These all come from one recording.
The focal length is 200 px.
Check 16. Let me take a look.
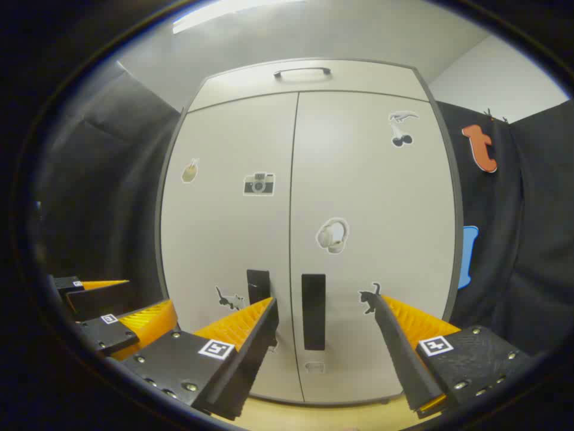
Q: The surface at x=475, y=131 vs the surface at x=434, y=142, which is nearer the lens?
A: The surface at x=434, y=142.
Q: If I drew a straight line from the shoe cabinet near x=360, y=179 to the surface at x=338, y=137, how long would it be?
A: Roughly 6.9 cm.
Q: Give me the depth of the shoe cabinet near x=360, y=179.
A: Roughly 20.7 cm.
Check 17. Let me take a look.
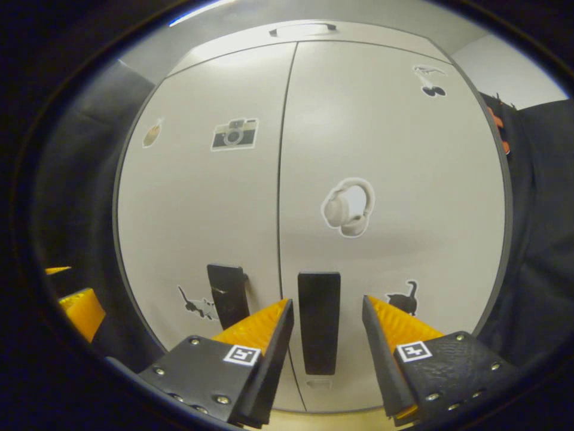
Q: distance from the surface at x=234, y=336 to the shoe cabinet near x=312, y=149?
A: Roughly 17.4 cm.
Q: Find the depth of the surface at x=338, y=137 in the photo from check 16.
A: Roughly 21.9 cm.
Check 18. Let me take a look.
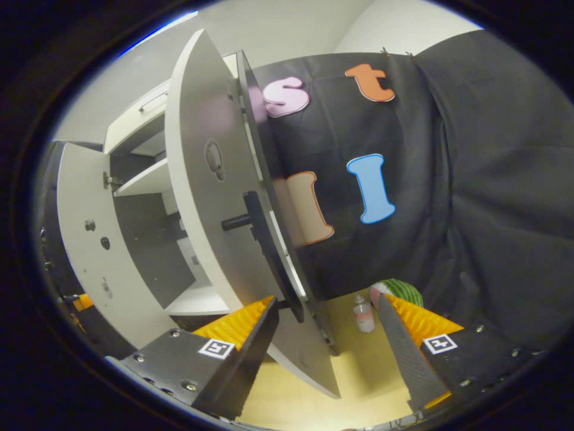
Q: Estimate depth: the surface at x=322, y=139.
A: Roughly 55.4 cm.
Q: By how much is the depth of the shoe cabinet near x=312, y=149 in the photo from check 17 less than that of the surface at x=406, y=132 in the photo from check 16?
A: 2.9 cm.
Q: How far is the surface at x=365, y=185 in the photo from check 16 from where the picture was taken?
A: Roughly 20.5 cm.
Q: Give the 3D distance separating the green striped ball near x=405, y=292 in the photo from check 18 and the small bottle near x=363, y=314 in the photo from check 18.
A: Roughly 14.4 cm.
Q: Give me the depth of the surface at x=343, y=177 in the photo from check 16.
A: Roughly 21.2 cm.
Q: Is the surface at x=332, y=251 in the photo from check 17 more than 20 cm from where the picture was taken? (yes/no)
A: No.
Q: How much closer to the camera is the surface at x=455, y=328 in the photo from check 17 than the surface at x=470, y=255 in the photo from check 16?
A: 24.5 cm.
